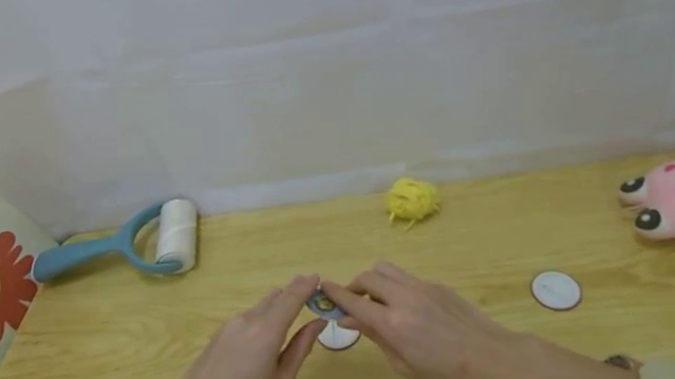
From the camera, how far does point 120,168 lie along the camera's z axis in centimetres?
66.8

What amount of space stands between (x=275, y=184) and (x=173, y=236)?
0.481 feet

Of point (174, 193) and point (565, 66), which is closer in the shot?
point (565, 66)

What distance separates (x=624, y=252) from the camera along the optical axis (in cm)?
58.2

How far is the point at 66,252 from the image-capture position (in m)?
0.663

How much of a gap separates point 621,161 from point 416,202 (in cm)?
28.2

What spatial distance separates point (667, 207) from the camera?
0.549m

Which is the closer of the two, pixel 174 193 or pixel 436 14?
pixel 436 14

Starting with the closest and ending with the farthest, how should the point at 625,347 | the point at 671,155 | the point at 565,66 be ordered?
the point at 625,347 → the point at 565,66 → the point at 671,155

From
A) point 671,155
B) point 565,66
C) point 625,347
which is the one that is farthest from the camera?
point 671,155

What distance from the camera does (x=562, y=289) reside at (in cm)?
55.8

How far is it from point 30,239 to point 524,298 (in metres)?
0.609

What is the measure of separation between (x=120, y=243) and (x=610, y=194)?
0.609m

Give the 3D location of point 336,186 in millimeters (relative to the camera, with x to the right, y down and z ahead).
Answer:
(-2, -5, 697)

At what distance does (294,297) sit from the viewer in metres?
0.395

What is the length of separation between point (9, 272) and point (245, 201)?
289 millimetres

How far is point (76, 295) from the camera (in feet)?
2.203

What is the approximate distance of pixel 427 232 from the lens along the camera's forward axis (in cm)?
64.4

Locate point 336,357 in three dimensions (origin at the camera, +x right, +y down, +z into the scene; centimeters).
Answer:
(-0.1, 18.4, 54.7)

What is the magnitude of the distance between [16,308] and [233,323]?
16.35 inches

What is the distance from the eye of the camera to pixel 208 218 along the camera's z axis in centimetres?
71.7

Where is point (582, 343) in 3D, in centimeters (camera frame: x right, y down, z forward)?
(23.8, 16.3, 52.1)
